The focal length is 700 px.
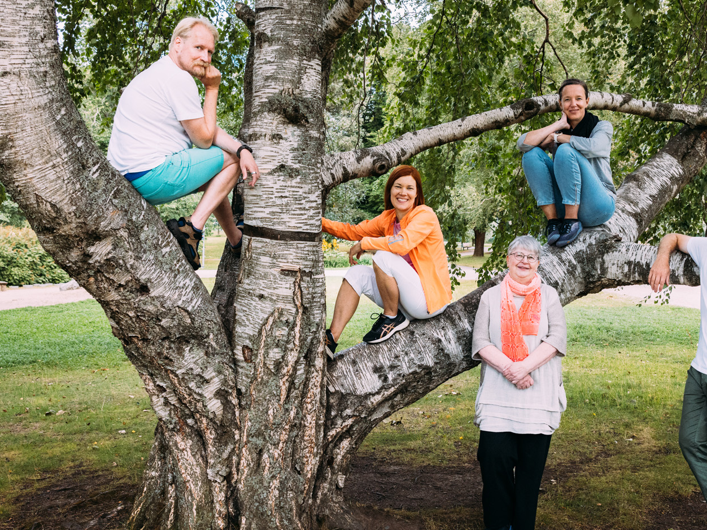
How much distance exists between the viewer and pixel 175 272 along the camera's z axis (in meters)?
3.09

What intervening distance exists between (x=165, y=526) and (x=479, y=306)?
1888 mm

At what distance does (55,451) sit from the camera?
5.94 metres

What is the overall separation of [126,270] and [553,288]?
211cm

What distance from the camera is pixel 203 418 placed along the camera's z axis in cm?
333

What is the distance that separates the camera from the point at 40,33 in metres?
2.72

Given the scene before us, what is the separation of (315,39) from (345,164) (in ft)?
2.04

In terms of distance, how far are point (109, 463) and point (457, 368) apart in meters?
3.12

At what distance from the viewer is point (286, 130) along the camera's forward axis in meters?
3.36

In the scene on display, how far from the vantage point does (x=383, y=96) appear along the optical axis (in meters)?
7.38

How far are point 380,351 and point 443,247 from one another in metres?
0.67

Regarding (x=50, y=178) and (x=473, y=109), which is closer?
(x=50, y=178)

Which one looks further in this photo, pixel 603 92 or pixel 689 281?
pixel 603 92

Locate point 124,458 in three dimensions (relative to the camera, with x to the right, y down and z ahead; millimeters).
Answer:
(-1744, 1485, 5619)

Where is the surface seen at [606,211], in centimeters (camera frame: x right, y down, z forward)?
(146, -31, 395)

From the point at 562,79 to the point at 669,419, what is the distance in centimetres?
960

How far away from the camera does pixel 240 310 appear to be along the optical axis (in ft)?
11.0

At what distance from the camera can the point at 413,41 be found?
19.4ft

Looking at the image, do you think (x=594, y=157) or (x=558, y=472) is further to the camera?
(x=558, y=472)

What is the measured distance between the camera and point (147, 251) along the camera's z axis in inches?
117

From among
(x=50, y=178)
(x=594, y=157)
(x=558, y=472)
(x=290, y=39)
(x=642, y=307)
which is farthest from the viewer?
(x=642, y=307)

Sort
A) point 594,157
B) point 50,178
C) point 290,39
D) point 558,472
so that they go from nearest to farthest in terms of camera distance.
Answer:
point 50,178 < point 290,39 < point 594,157 < point 558,472

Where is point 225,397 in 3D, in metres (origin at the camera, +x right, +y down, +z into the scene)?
(-0.58, 0.61, 3.30)
